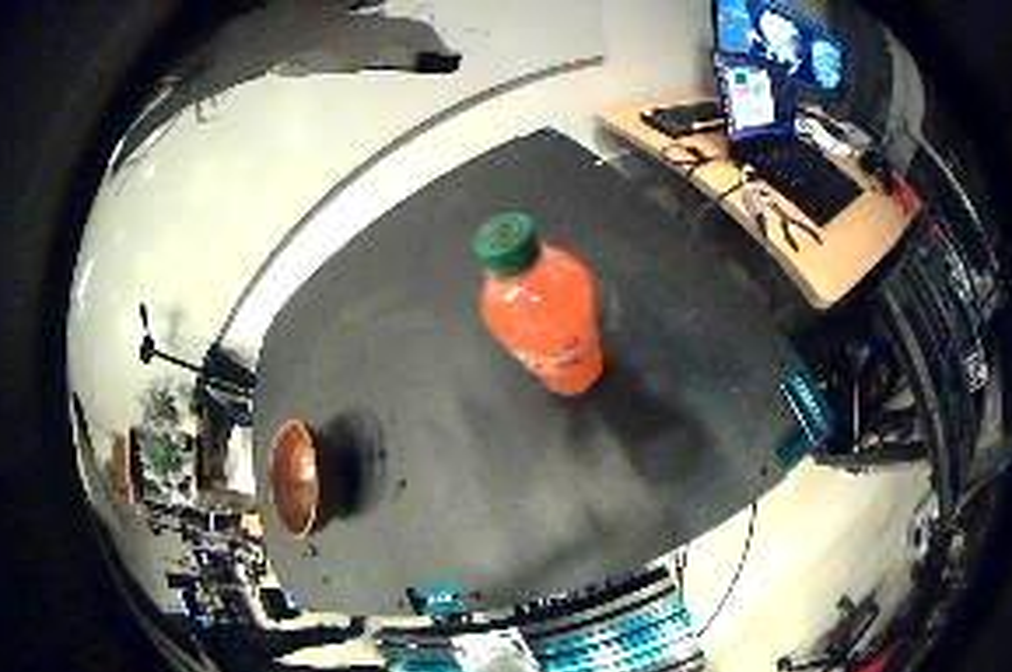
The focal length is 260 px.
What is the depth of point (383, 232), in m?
0.619
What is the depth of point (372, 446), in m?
0.364
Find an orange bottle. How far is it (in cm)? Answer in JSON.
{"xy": [537, 288], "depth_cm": 13.9}
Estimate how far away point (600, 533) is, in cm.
24.3
